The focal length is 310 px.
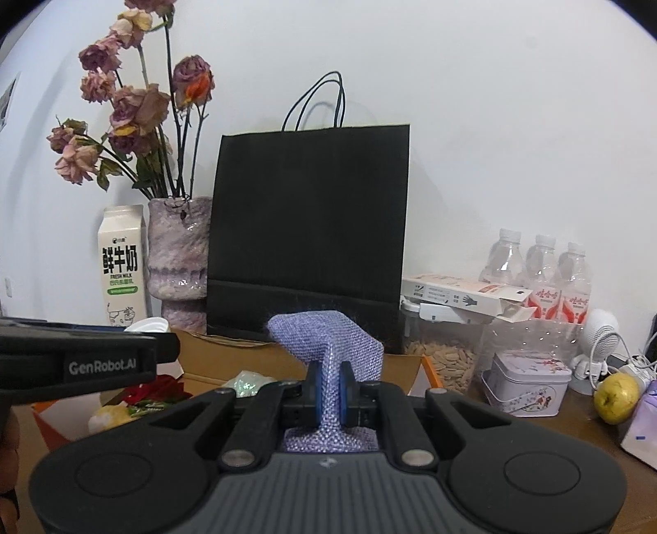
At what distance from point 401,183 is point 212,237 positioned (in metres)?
0.24

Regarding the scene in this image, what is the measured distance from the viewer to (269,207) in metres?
0.35

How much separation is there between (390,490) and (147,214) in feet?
1.62

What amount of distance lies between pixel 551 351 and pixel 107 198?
0.91 meters

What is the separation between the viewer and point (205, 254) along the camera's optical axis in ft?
1.30

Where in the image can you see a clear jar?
[448, 362]

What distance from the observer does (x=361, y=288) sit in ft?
1.10

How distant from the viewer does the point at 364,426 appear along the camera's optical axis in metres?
0.09

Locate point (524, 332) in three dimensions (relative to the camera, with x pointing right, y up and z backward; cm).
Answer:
(27.4, -5.1, -36.4)

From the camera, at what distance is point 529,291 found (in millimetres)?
308

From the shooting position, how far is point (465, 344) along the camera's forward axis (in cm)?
34.2

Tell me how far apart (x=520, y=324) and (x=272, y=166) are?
0.39 metres

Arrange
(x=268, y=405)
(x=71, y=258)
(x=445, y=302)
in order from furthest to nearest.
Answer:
(x=71, y=258) > (x=445, y=302) > (x=268, y=405)

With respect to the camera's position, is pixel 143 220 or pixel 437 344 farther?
pixel 143 220

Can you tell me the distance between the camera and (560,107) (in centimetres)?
31.3

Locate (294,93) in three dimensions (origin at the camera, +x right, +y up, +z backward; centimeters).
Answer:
(-5.6, 32.5, -41.0)

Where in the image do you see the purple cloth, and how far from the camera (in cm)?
(329, 341), 14.8 cm

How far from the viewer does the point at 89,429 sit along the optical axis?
176 millimetres

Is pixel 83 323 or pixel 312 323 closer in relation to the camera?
pixel 312 323
